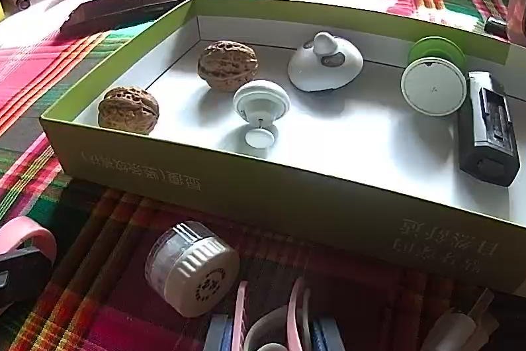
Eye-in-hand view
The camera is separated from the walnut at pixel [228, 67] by 19.8 centimeters.
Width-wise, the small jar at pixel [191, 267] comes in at 2.8 centimeters.
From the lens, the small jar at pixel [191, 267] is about 11.7 centimeters away.
